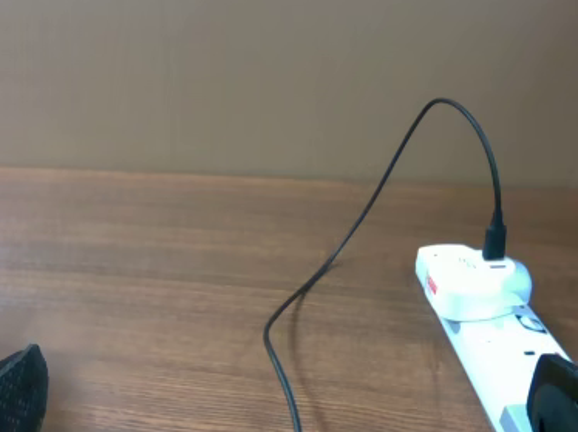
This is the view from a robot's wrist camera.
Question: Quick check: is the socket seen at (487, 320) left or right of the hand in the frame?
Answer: right

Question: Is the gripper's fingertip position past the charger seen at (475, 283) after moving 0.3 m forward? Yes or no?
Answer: yes

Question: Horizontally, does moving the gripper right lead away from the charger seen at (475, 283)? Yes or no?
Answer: no

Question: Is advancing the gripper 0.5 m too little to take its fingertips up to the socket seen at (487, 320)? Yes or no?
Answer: no

